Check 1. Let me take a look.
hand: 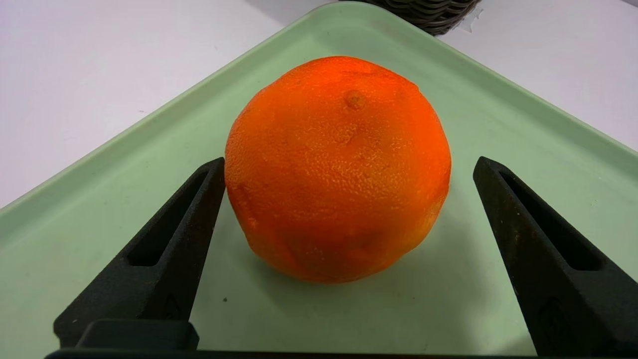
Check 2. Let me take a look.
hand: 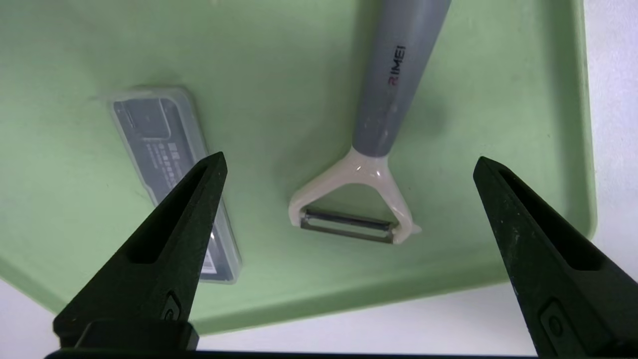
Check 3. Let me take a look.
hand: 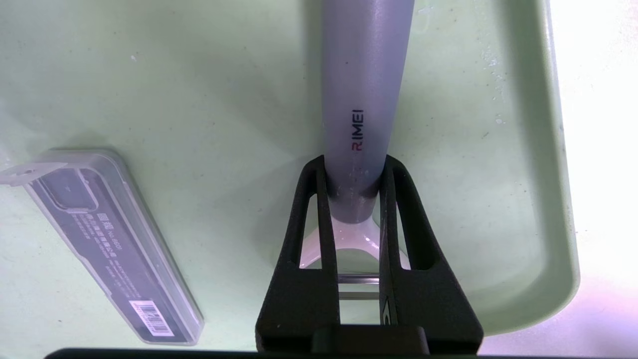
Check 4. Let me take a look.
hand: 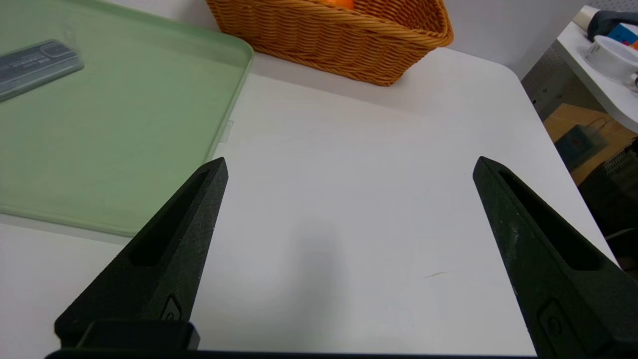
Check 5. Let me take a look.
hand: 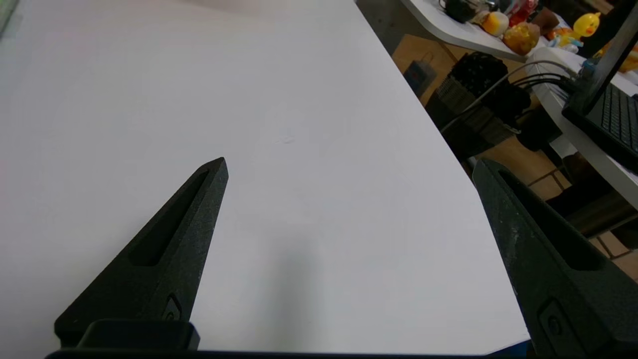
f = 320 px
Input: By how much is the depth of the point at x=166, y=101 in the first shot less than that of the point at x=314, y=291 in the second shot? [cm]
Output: 4cm.
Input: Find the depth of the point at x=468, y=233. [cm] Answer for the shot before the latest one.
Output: 30cm.
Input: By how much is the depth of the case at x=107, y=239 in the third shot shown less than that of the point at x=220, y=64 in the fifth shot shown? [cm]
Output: 18cm.
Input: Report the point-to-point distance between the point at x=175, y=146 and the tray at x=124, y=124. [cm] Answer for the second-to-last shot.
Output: 5cm.
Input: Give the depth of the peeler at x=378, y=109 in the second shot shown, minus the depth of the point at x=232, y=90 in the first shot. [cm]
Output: -6cm.
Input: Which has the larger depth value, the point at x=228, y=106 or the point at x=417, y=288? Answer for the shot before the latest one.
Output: The point at x=228, y=106.
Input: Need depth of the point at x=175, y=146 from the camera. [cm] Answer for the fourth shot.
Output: 28cm.
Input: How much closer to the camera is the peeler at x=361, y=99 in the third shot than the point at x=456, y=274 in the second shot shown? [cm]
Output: 9cm.
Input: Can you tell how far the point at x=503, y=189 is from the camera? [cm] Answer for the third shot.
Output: 12cm.
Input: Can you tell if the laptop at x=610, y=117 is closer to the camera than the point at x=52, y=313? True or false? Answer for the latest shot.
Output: False.
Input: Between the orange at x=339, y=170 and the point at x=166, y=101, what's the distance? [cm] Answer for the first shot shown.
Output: 14cm.
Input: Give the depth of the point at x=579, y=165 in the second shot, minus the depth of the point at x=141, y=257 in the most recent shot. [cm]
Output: 7cm.
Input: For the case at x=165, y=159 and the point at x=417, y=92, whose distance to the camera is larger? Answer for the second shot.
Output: The case at x=165, y=159.
